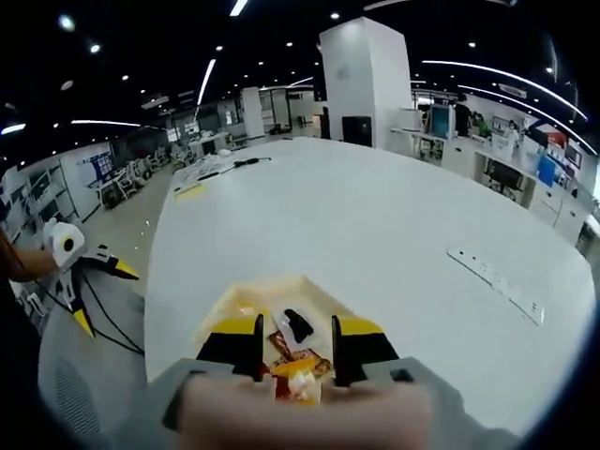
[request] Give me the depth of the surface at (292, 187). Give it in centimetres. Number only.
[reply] 65.7
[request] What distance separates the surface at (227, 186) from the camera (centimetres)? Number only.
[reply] 77.4
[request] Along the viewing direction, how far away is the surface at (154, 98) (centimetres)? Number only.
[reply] 363.1
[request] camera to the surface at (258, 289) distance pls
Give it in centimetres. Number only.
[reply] 28.4
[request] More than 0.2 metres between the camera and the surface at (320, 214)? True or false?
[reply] true
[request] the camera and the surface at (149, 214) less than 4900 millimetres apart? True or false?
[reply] true
